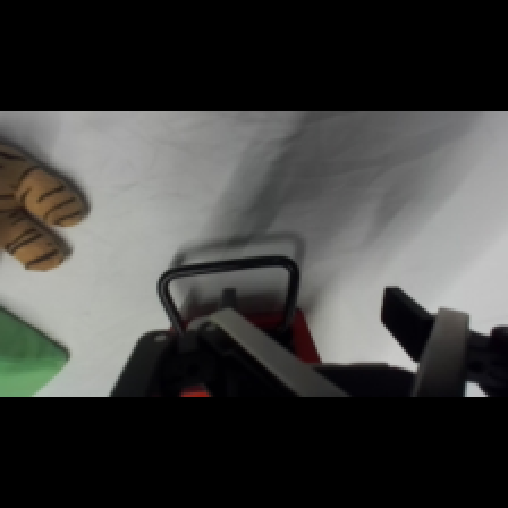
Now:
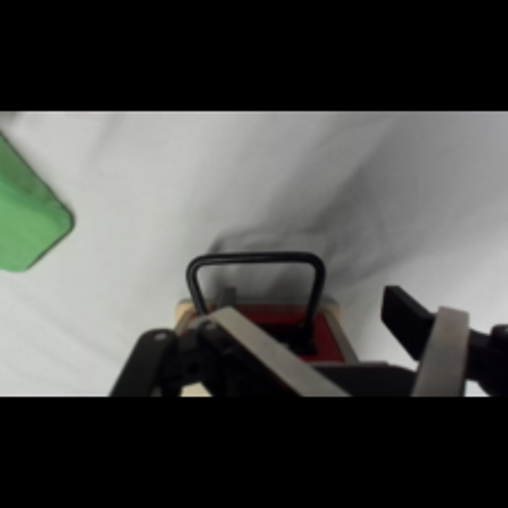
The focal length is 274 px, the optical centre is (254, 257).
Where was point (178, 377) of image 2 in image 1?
on the gripper
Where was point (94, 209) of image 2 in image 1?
[87, 344]
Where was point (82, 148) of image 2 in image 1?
[65, 298]
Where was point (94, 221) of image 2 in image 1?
[89, 352]
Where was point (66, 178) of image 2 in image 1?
[55, 323]
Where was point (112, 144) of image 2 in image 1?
[94, 292]
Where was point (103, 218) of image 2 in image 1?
[97, 350]
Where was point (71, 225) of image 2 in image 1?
[68, 358]
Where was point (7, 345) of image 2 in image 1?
out of view
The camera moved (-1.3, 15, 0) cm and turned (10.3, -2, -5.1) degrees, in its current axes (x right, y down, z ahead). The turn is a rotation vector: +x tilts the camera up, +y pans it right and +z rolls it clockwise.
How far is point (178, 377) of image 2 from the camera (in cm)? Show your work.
In image 1: it moves with the camera, so can't triangulate
Depth by eye ≈ 10.2 cm
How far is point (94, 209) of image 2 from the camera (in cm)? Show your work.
In image 1: (87, 344)
Lens distortion: small
Without the rotation = (87, 344) rotated by (-10.3, 2, 5.1) degrees = (79, 383)
Parallax in y = 383 − 209 = 174 px
Pixels from centre = 383 − 257 = 126 px
Depth = (focal length × move down − pixels from centre × move ahead) / parallax = (274 × 15 − 126 × 0) / 174 = (4110 − 0) / 174 = 4110 / 174 = 23.6 cm
